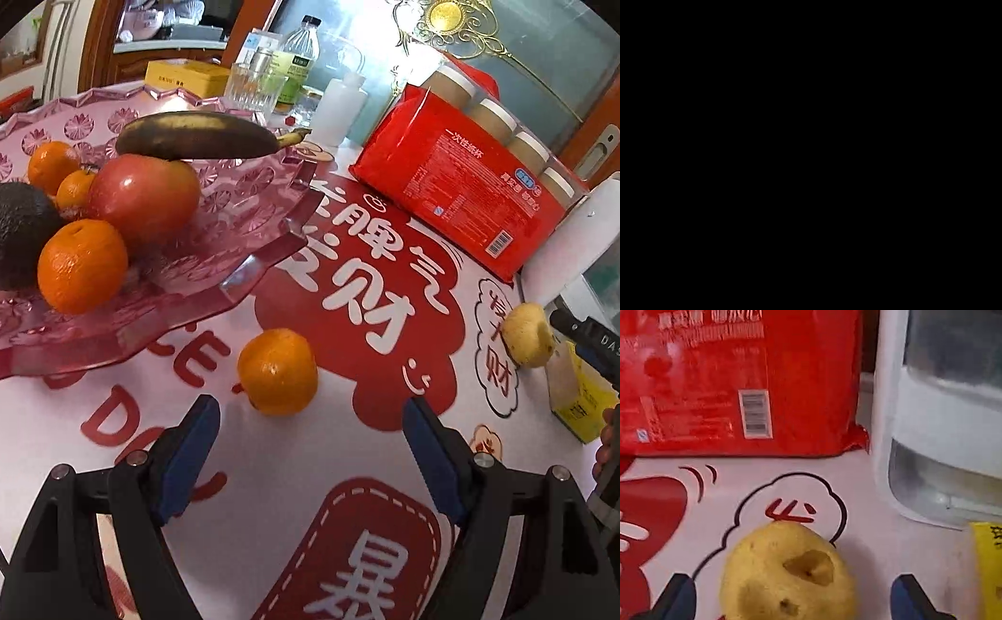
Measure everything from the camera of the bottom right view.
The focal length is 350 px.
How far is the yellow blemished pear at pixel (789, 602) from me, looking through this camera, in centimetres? 13.5
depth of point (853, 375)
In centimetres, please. 26.0
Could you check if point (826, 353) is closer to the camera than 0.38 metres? yes
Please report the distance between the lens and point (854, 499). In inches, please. 10.0
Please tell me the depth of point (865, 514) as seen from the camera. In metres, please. 0.242
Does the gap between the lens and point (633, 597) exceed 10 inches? no
